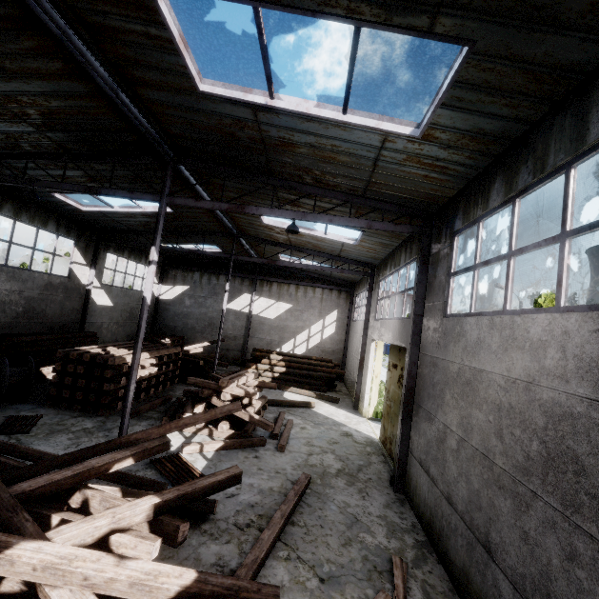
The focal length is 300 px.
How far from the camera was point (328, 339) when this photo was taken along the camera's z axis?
24418 millimetres

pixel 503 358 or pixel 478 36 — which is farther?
pixel 503 358

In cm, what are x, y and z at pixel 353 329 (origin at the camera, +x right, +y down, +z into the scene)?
(390, 218, 2198)

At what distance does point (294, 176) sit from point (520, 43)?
5765 mm

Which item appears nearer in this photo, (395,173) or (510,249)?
(510,249)

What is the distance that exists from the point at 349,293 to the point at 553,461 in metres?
21.1

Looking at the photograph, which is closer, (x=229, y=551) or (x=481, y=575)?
(x=481, y=575)

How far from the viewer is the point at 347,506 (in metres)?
7.38

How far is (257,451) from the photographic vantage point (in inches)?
379

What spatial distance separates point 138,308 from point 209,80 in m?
20.2

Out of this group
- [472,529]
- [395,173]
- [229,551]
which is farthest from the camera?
[395,173]

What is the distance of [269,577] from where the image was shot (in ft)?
16.5

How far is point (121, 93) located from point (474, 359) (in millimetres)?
9270

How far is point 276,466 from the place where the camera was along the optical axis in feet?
29.1

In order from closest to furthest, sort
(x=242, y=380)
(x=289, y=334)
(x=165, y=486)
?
(x=165, y=486) → (x=242, y=380) → (x=289, y=334)

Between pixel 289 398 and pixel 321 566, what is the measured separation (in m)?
11.3

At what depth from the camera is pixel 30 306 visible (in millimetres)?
14054

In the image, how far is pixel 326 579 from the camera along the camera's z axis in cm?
516

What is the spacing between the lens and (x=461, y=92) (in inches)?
184

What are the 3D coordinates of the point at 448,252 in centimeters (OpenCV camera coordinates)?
(366, -115, 751)

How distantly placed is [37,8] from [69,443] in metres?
9.64

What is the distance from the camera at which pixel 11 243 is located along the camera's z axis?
1286 cm

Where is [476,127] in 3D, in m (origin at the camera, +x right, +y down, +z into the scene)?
(3.06, -2.98, 5.27)
